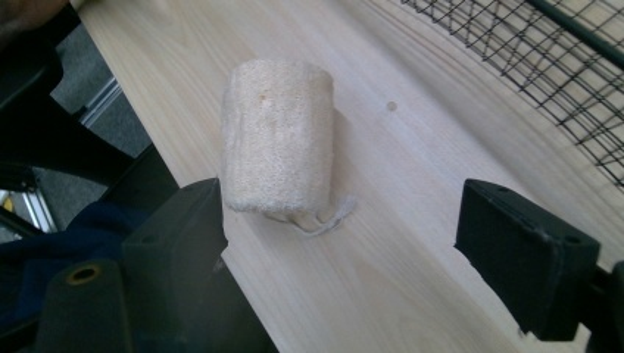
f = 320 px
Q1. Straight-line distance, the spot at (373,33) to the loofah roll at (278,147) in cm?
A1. It comes to 11.6 cm.

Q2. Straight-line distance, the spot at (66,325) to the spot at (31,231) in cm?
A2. It comes to 138.7 cm.

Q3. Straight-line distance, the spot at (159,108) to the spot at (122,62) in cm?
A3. It comes to 6.9 cm.

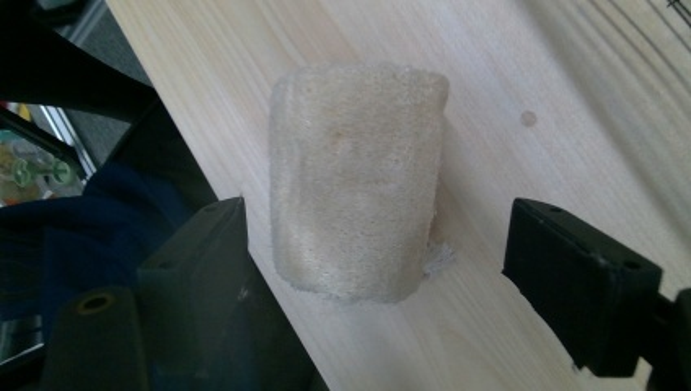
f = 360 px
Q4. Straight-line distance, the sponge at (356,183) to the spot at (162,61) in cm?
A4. It comes to 16.2 cm.

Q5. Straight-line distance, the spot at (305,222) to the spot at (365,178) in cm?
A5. It comes to 2.5 cm.

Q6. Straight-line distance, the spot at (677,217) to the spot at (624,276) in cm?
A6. It comes to 10.1 cm.

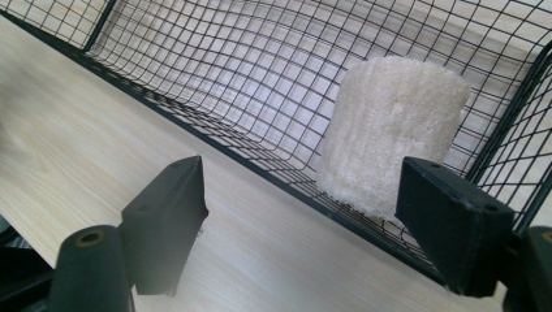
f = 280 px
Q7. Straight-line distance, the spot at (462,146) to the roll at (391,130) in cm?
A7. It comes to 7.7 cm.

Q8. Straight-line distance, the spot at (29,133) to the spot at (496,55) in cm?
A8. It comes to 43.8 cm.

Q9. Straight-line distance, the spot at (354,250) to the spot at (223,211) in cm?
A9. It comes to 10.3 cm.

